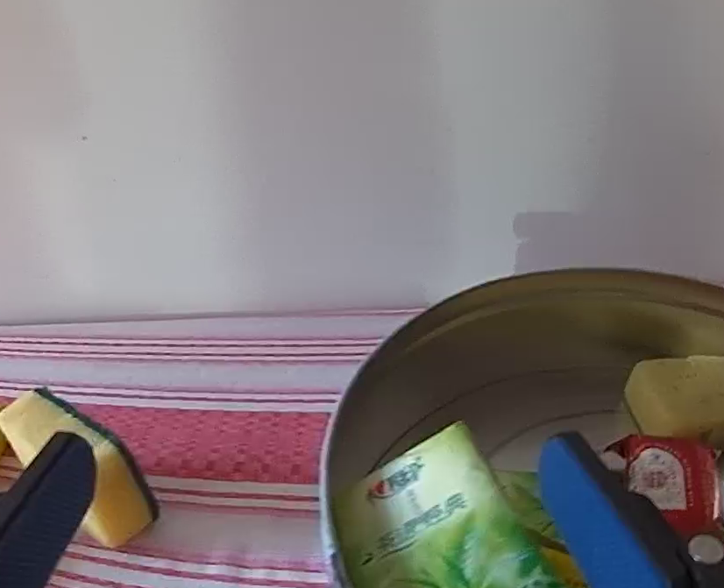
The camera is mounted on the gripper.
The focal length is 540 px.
**Question:** Is the gap between the camera and the red sachet at pixel (673, 474) smaller than 4 inches? Reply YES or NO.
**Answer:** NO

**Question:** Say which is nearer to the lens: the point at (138, 293) or the point at (228, 379).
**Answer:** the point at (228, 379)

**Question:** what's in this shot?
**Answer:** A gripper's view of a metal container holding a green packet, a red packet and a yellow block, with a yellow sponge to its left on a red and white striped cloth.

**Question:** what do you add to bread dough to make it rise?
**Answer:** yeast

**Question:** Depth estimate for the point at (1, 53), please. Roughly is fine.
**Answer:** 11 inches

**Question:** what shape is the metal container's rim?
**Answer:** The rim is round.

**Question:** the depth at the round metal tin at pixel (594, 299)? Roughly is fine.
**Answer:** 10 inches

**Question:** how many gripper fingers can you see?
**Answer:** There are two gripper fingers in view.

